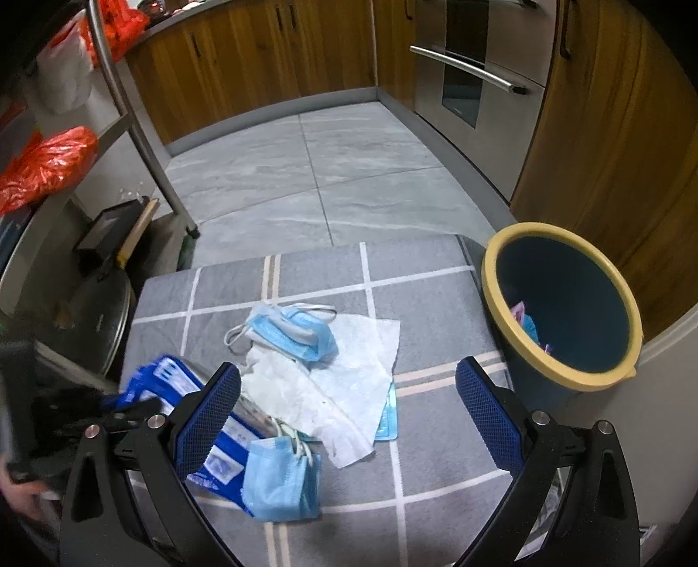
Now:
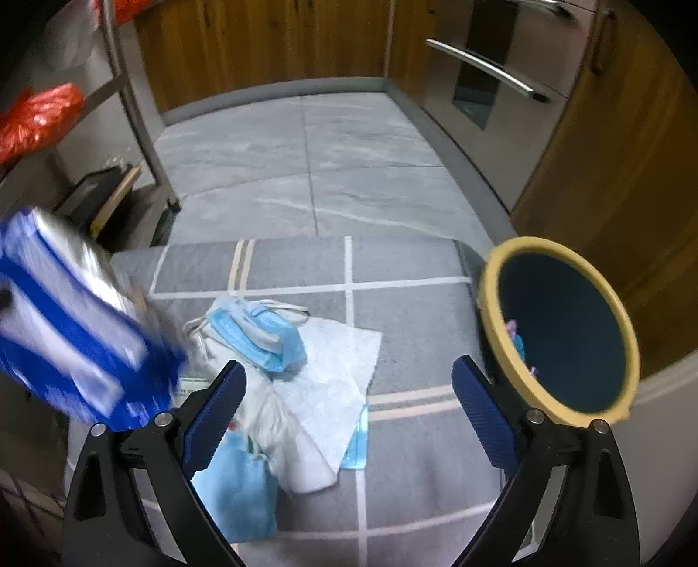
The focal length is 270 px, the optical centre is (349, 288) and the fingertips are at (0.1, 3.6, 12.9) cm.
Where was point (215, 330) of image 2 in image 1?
[257, 333]
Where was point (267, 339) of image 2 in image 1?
[304, 334]
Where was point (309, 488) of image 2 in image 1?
[350, 461]
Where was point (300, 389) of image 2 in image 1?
[335, 375]
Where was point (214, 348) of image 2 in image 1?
[256, 348]
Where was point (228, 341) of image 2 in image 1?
[269, 341]
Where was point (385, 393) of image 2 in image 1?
[408, 371]
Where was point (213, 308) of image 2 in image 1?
[252, 315]
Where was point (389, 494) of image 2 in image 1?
[421, 462]
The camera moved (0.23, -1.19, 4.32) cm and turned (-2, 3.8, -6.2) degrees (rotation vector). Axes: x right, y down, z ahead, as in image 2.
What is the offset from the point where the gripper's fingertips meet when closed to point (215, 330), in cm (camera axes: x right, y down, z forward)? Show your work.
Match in image 1: (257, 333)
Lens distortion: too large to triangulate
Depth ≈ 22.6 cm
Right of the camera ≈ -12.4 cm
Down from the camera ≈ 3.9 cm
From the fingertips = (right, down, depth) - fingertips = (-12.4, 3.9, 22.6) - (0.1, 3.6, 12.9) = (-12.5, 0.3, 9.7) cm
Between the fingers? no
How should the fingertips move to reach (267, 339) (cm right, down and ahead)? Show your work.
Match in image 1: (304, 334)
Lens distortion: too large to triangulate
Depth ≈ 20.6 cm
Right of the camera ≈ -6.5 cm
Down from the camera ≈ 4.1 cm
From the fingertips = (right, down, depth) - fingertips = (-6.5, 4.1, 20.6) - (0.1, 3.6, 12.9) = (-6.6, 0.5, 7.7) cm
Between the fingers? no
